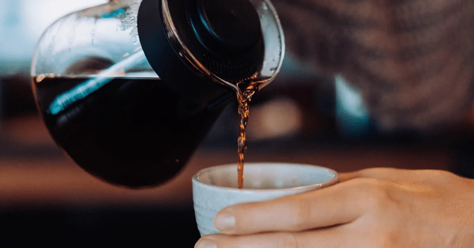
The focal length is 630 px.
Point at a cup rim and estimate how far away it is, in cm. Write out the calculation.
Position in the image: (283, 189)
Edges: (192, 177), (339, 177)
Size in pixels = 339 - 192 = 147 px
Actual size ≈ 7.7 cm
Distance from the camera = focal length * actual size / size in pixels = 630 * 7.7 / 147 = 33.0 cm
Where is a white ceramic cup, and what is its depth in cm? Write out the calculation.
Position in the image: (255, 186)
Edges: (194, 200), (334, 171)
Size in pixels = sqrt((334 - 194)^2 + (200 - 171)^2) = 143 px
Actual size ≈ 8.1 cm
Distance from the camera = focal length * actual size / size in pixels = 630 * 8.1 / 143 = 35.7 cm
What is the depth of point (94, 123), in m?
0.347
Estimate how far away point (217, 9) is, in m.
0.323
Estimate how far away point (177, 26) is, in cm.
31.2
